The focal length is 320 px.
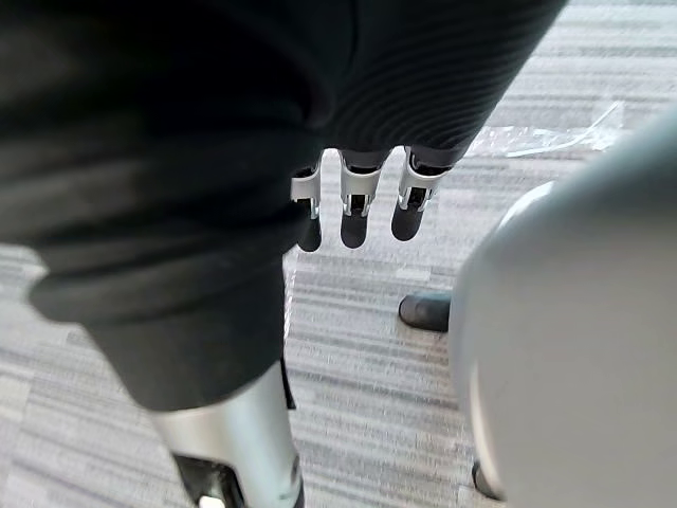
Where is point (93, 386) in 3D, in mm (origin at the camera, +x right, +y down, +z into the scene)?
(-502, 253, 677)

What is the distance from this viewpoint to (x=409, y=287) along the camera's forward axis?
1.841 ft

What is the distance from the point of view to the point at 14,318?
76.4 centimetres

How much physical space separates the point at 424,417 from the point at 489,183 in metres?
0.411

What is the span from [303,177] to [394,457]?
53.7 centimetres

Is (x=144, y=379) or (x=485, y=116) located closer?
(x=144, y=379)

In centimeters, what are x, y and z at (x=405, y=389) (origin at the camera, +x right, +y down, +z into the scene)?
(12.7, 20.6, 53.8)

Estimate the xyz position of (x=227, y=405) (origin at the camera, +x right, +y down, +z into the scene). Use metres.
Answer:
(-0.019, 0.026, 0.061)

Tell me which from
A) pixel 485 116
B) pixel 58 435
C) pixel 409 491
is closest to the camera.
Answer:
pixel 485 116

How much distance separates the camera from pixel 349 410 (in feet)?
1.814

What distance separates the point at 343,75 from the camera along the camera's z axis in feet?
0.215

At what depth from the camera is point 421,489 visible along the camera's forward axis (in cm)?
51.1

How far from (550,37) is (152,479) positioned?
1.100 meters

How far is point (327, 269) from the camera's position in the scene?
1.970ft

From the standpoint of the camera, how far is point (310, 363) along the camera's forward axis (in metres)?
0.581

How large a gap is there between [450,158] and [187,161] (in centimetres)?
10.4

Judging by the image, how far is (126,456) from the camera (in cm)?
63.3

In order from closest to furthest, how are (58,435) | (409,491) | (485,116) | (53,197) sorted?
(53,197)
(485,116)
(409,491)
(58,435)

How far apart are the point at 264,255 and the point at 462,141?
0.279 ft

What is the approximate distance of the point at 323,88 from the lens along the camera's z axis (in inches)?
2.42

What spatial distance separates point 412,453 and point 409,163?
0.529 metres

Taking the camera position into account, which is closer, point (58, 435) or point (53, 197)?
point (53, 197)

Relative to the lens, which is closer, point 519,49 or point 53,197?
point 53,197
